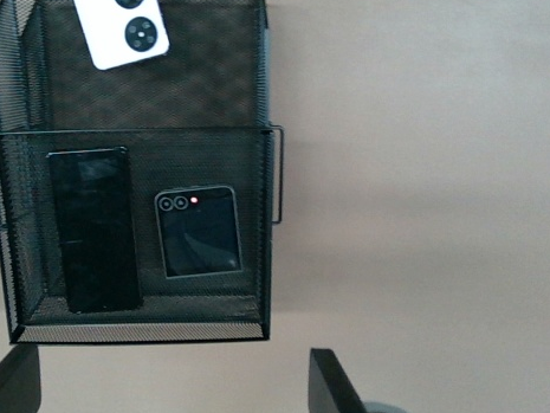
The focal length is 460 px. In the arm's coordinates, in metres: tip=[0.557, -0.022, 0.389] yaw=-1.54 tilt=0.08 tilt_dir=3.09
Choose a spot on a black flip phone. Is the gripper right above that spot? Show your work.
Black flip phone: pixel (198, 232)
Spot straight below the gripper: (195, 204)
Gap right in the image ≈ 0.002 m
Gap up in the image ≈ -0.026 m
Image right, in the arm's axes = (cos(yaw), sin(yaw)) = (cos(-1.54), sin(-1.54)) = (0.031, -1.000)
Image up, in the arm's axes = (-sin(yaw), cos(yaw)) = (1.000, 0.031)
Move = gap right * image right + gap up * image up = 0.002 * (0.031, -1.000) + (-0.026) * (1.000, 0.031) = (-0.026, -0.003) m
Goal = tip + move = (0.557, -0.022) + (-0.026, -0.003) = (0.531, -0.025) m
Length of the move = sqrt((-0.026)^2 + (-0.003)^2) = 0.026 m
Lined up (within 0.02 m)? 0.026 >= 0.02, so no
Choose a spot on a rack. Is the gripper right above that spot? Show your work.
Rack: pixel (271, 179)
Spot straight below the gripper: (195, 204)
Gap right in the image ≈ 0.069 m
Gap up in the image ≈ 0.021 m
Image right, in the arm's axes = (cos(yaw), sin(yaw)) = (cos(-1.54), sin(-1.54)) = (0.031, -1.000)
Image up, in the arm's axes = (-sin(yaw), cos(yaw)) = (1.000, 0.031)
Move = gap right * image right + gap up * image up = 0.069 * (0.031, -1.000) + 0.021 * (1.000, 0.031) = (0.023, -0.068) m
Goal = tip + move = (0.557, -0.022) + (0.023, -0.068) = (0.580, -0.090) m
Length of the move = sqrt(0.023^2 + (-0.068)^2) = 0.072 m
Lined up (within 0.02 m)? 0.072 >= 0.02, so no
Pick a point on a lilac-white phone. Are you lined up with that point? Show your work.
Lilac-white phone: pixel (120, 13)
Spot straight below the gripper: (195, 204)
Gap right in the image ≈ -0.068 m
Gap up in the image ≈ 0.171 m
Image right, in the arm's axes = (cos(yaw), sin(yaw)) = (cos(-1.54), sin(-1.54)) = (0.031, -1.000)
Image up, in the arm's axes = (-sin(yaw), cos(yaw)) = (1.000, 0.031)
Move = gap right * image right + gap up * image up = -0.068 * (0.031, -1.000) + 0.171 * (1.000, 0.031) = (0.169, 0.073) m
Goal = tip + move = (0.557, -0.022) + (0.169, 0.073) = (0.726, 0.051) m
Length of the move = sqrt(0.169^2 + 0.073^2) = 0.184 m
Lined up (within 0.02 m)? 0.184 >= 0.02, so no
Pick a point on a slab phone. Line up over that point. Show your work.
Slab phone: pixel (94, 228)
Spot straight below the gripper: (195, 204)
Gap right in the image ≈ -0.092 m
Gap up in the image ≈ -0.021 m
Image right, in the arm's axes = (cos(yaw), sin(yaw)) = (cos(-1.54), sin(-1.54)) = (0.031, -1.000)
Image up, in the arm's axes = (-sin(yaw), cos(yaw)) = (1.000, 0.031)
Move = gap right * image right + gap up * image up = -0.092 * (0.031, -1.000) + (-0.021) * (1.000, 0.031) = (-0.024, 0.091) m
Goal = tip + move = (0.557, -0.022) + (-0.024, 0.091) = (0.533, 0.069) m
Length of the move = sqrt((-0.024)^2 + 0.091^2) = 0.094 m
Already lined up (within 0.02 m)? 0.094 >= 0.02, so no
